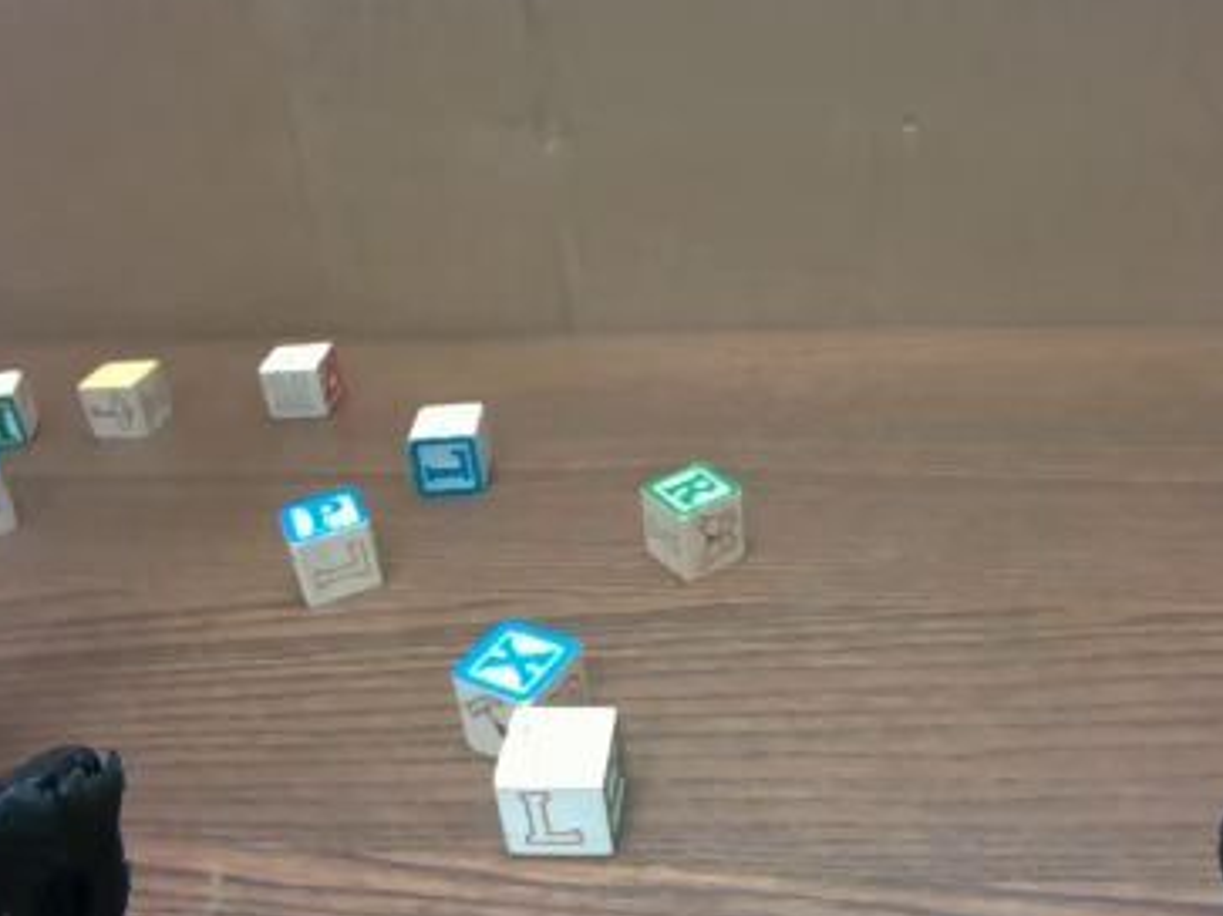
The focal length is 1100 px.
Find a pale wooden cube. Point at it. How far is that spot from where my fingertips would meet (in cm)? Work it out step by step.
Where the fingertips would meet: pixel (702, 811), depth ~ 9.5 cm
Pale wooden cube: pixel (560, 766), depth ~ 29.8 cm
Ahead = object depth - fingertip depth = 29.8 - 9.5 = 20.3 cm
Right of the fingertips ~ -3.9 cm
Down from the fingertips ~ 6.2 cm
Straight-line distance = sqrt(ahead**2 + right**2 + down**2) = sqrt(20.3**2 + (-3.9)**2 + 6.2**2) = 21.6 cm
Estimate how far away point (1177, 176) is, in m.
0.562
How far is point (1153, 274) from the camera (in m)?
0.588
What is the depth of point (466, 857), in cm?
31.0
